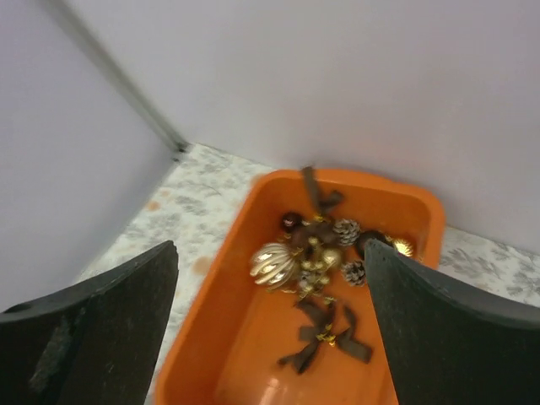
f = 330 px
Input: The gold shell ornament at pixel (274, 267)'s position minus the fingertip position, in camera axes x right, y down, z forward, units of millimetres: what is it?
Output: 4, 69, 325
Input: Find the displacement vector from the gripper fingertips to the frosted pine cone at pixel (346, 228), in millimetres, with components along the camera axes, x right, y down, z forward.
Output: 110, 14, 343
